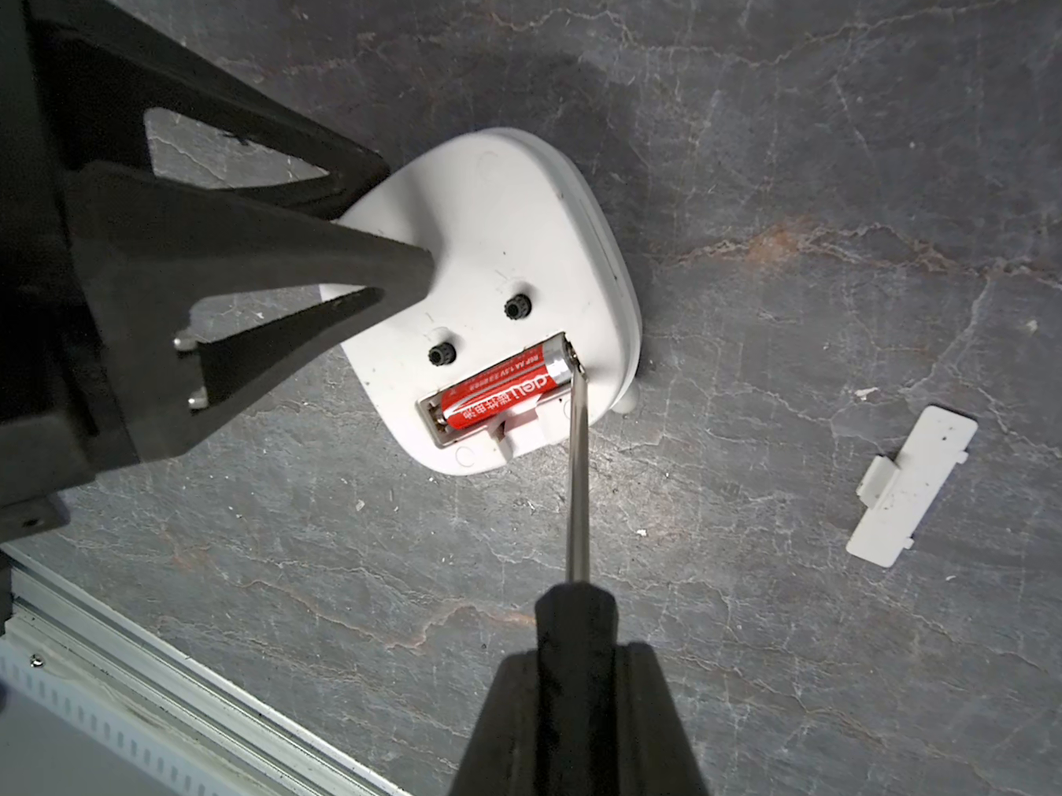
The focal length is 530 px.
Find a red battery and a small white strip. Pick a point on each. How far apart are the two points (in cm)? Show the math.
Red battery: at (524, 377), depth: about 16.9 cm
Small white strip: at (902, 482), depth: about 18.1 cm
Offset across the image: about 13.3 cm
Depth offset = 18.1 - 16.9 = 1.2 cm
Distance = sqrt(offset across the image^2 + depth offset^2) = sqrt(13.3^2 + 1.2^2) = 13.4 cm
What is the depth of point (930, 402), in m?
0.173
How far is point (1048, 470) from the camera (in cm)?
17.1
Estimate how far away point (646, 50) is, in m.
0.162
